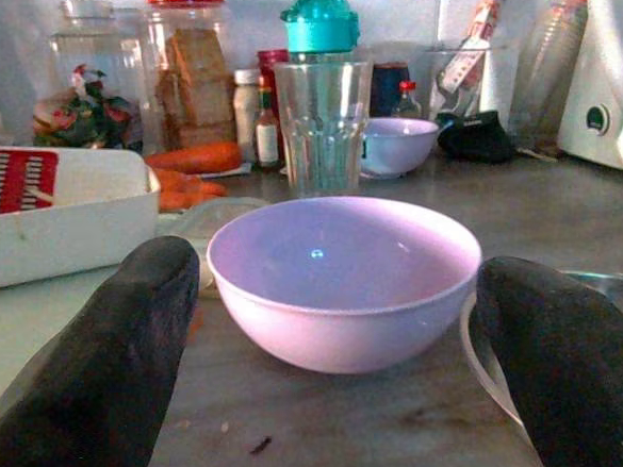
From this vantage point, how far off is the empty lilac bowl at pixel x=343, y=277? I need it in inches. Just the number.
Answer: 10.6
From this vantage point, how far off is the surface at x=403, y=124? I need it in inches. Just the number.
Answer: 24.0
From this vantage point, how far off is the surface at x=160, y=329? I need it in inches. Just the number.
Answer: 3.0
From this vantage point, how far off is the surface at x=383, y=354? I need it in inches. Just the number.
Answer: 7.9
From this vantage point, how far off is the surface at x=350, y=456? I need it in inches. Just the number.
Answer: 7.4
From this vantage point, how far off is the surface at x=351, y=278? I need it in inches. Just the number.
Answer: 10.6
